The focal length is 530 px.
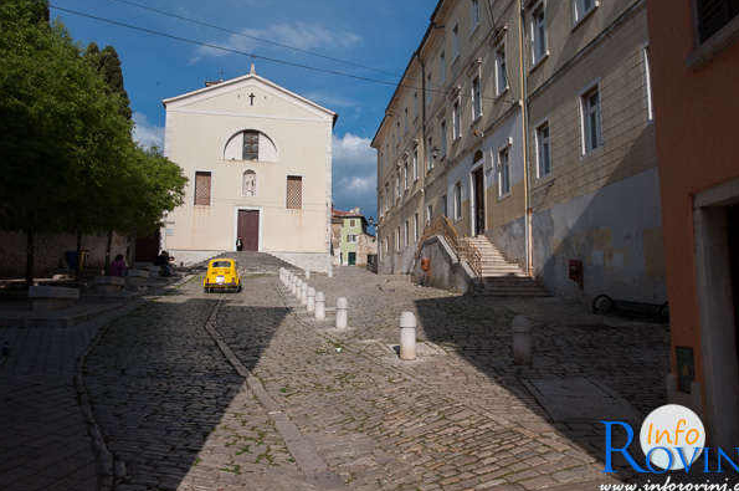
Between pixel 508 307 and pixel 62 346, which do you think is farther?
pixel 508 307

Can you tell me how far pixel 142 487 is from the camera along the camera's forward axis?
3.93 metres

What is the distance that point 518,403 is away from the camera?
592 centimetres

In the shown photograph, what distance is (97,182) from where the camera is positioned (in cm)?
1647

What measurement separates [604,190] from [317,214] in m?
34.5

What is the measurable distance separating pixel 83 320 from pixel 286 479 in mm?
10309

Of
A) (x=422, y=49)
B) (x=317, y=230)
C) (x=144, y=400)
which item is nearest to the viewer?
(x=144, y=400)

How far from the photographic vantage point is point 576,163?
14.8 metres

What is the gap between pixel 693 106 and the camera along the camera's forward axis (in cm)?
440

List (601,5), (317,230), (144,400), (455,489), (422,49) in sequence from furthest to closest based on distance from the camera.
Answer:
(317,230)
(422,49)
(601,5)
(144,400)
(455,489)

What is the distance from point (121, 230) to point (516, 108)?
19956 mm

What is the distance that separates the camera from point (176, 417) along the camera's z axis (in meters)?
5.77

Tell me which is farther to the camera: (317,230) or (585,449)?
(317,230)

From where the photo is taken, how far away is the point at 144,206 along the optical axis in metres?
26.9

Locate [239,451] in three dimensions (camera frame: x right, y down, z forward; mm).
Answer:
(-1185, 1872, 4823)

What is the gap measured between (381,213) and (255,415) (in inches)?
1559

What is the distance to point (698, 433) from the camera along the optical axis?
4.24 meters

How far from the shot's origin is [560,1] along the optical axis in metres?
15.8

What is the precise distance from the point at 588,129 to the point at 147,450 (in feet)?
45.3

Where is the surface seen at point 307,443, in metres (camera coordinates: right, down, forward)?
(-0.59, 1.88, 5.06)

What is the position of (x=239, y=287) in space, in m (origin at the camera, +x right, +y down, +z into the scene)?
(-5.71, 1.84, 23.14)

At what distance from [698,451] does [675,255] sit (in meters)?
1.62

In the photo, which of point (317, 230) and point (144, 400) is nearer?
point (144, 400)
